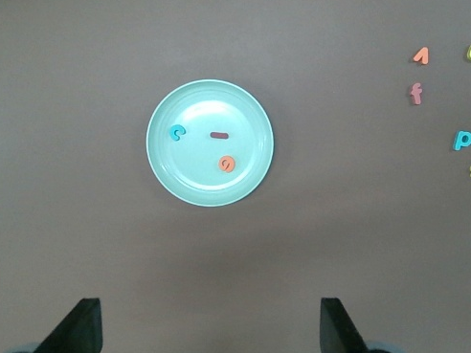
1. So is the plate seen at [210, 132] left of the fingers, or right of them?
Left.
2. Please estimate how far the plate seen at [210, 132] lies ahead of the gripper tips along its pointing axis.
~433mm.
